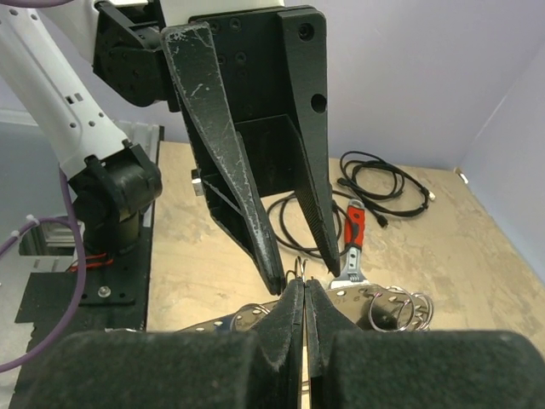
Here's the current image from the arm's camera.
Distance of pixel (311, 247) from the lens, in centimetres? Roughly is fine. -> 60
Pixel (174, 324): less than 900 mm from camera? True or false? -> True
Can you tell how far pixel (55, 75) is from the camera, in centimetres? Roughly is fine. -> 40
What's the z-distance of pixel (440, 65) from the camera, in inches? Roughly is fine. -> 29
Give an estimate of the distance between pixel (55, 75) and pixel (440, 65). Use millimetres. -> 675
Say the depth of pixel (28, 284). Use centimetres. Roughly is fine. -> 46
